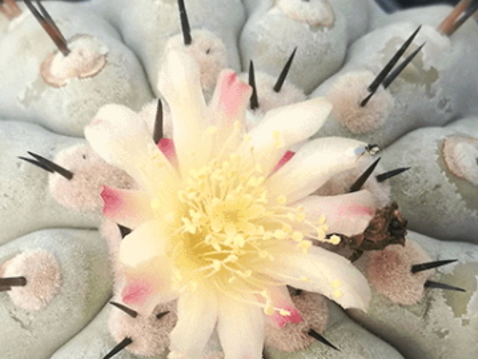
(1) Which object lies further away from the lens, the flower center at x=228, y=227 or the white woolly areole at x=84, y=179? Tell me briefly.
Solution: The white woolly areole is the more distant one.
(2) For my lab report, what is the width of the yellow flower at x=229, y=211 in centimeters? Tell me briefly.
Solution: That'd be about 3.7 cm.
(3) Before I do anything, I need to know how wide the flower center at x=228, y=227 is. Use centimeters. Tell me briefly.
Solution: Roughly 1.8 cm.
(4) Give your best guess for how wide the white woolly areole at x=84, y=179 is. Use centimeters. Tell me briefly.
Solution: Maybe 0.9 cm.
